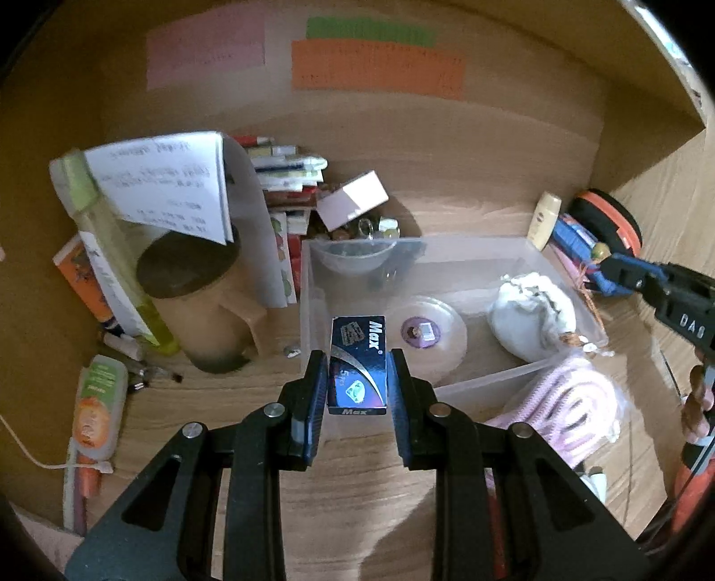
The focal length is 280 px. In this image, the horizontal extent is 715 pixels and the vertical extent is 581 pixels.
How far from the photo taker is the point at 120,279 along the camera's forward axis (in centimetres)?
16.0

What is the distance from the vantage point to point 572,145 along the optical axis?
30.6 centimetres

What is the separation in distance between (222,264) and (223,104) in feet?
0.675

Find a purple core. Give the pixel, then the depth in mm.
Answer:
(425,333), 183 mm

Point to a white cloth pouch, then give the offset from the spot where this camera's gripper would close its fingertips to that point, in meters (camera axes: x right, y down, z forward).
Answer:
[532, 313], offset (0.146, -0.014, 0.064)

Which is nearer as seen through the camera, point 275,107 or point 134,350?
point 134,350

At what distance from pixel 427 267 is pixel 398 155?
0.483ft

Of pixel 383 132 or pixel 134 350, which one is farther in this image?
pixel 383 132

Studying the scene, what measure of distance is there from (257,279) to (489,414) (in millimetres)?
247

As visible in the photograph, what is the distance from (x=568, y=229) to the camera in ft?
1.100

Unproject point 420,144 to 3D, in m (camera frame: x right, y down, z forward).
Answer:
(0.080, -0.181, 0.304)

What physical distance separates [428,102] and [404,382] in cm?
31.8

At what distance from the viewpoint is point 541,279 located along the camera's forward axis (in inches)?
7.22

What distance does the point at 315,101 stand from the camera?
25.1cm

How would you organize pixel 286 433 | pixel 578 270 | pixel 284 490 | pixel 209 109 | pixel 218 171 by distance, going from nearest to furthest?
pixel 286 433, pixel 218 171, pixel 284 490, pixel 209 109, pixel 578 270

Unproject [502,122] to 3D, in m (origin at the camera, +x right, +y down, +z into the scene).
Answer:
(0.200, -0.228, 0.287)

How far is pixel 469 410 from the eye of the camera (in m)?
0.184

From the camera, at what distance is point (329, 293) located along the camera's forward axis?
293mm

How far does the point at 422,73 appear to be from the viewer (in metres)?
0.240

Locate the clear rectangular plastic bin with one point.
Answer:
(452, 384)

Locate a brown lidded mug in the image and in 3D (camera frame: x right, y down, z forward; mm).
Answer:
[201,295], at (-102, 4, 159)
